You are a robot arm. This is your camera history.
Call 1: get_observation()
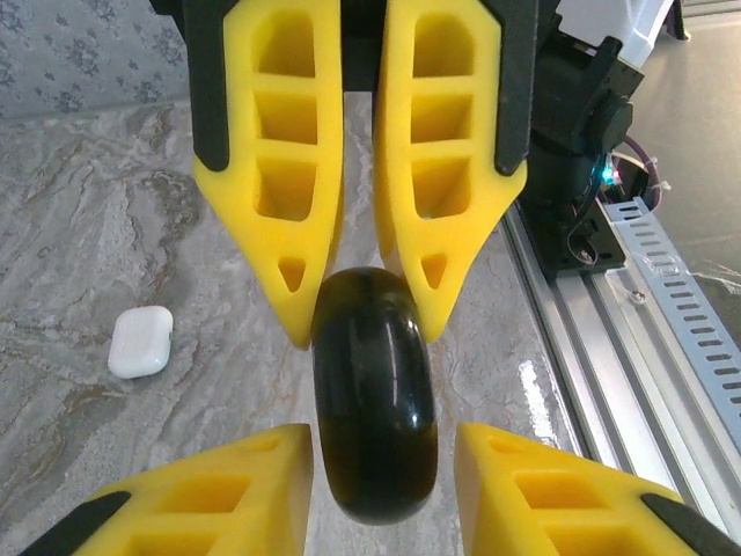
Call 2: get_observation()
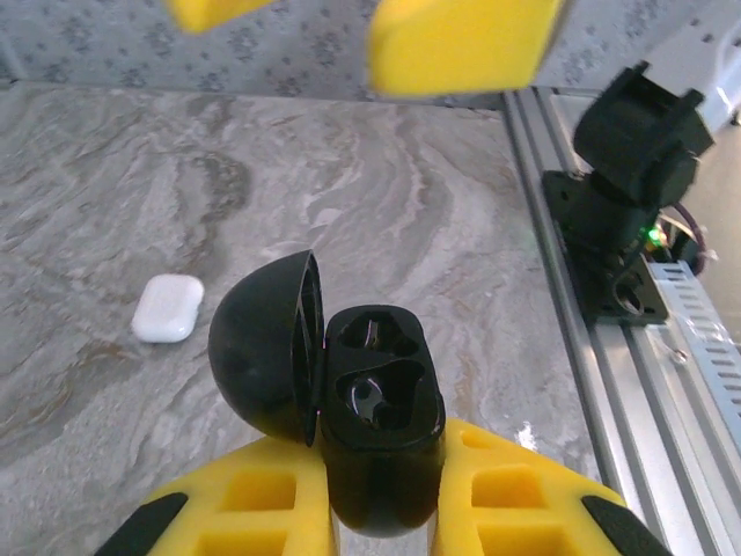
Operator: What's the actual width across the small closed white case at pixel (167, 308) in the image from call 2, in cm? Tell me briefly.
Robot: Around 4.5 cm, I'd say.
